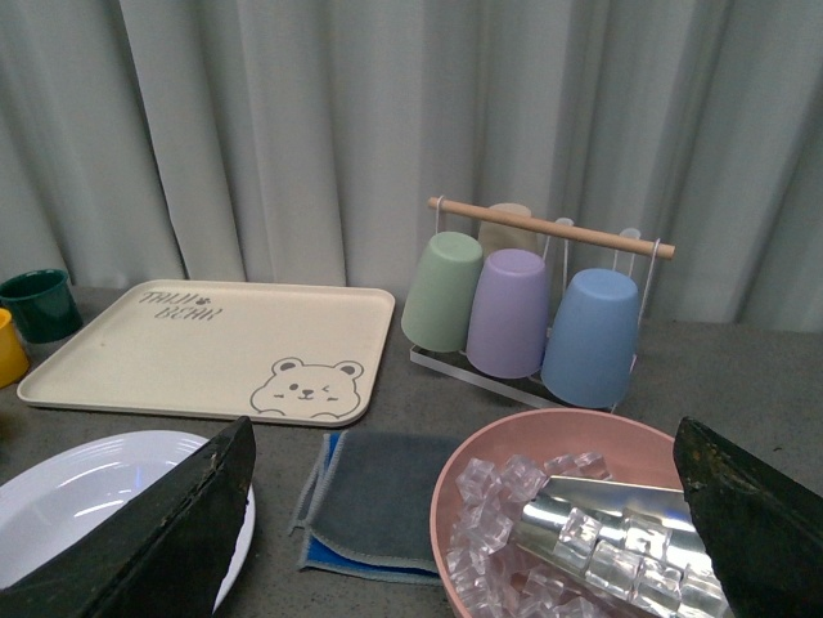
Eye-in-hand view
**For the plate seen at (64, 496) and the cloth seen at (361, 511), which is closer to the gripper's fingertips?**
The cloth.

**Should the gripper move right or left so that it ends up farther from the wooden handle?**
Left.

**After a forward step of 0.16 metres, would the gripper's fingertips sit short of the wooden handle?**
Yes.

